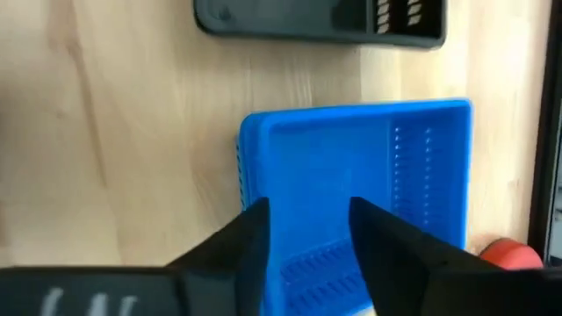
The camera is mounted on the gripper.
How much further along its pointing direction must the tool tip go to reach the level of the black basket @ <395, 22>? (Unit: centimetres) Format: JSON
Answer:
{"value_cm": 12.7}
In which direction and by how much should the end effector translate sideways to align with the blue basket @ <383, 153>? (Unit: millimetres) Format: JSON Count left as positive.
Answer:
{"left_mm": -72}
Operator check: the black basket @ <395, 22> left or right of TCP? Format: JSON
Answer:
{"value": "right"}
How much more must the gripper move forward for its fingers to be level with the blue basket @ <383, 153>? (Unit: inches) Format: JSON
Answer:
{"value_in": 5.2}
